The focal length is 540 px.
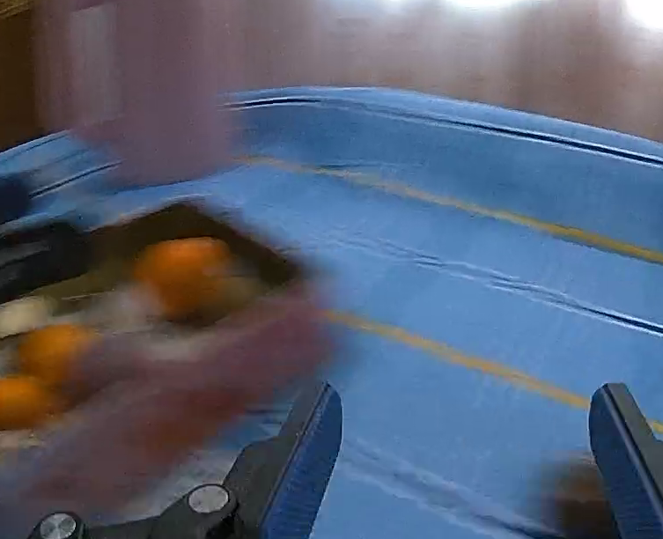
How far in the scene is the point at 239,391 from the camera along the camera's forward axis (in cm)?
23.9

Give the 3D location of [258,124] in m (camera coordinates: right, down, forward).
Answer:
(-0.082, -0.152, 0.562)

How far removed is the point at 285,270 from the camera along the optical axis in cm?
28.5

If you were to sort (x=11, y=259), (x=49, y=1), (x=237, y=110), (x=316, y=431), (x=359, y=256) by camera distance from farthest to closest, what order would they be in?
(x=237, y=110) → (x=49, y=1) → (x=359, y=256) → (x=11, y=259) → (x=316, y=431)

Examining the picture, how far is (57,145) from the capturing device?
21.51 inches

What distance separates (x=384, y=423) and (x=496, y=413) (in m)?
0.05

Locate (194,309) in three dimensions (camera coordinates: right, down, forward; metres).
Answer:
(-0.078, 0.022, 0.297)

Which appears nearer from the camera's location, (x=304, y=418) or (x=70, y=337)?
(x=304, y=418)

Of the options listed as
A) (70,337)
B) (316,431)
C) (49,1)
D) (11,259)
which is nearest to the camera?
(316,431)

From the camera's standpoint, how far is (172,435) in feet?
0.71

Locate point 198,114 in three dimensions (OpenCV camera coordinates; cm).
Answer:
(-13.2, -14.4, 49.3)

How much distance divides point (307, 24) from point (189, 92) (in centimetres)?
69.4

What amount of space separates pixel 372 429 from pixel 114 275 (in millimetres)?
204

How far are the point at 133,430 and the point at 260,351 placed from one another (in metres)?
0.07

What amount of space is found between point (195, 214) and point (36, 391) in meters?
0.16

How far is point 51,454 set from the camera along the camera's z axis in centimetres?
17.8

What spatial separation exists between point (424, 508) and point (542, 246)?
0.726ft

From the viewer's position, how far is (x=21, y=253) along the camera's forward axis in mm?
141

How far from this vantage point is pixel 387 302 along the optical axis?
0.31 m

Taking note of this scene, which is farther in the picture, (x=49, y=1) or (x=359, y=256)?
(x=49, y=1)

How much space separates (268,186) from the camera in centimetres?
47.0

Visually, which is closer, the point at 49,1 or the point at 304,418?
the point at 304,418

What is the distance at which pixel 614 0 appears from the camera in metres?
1.26
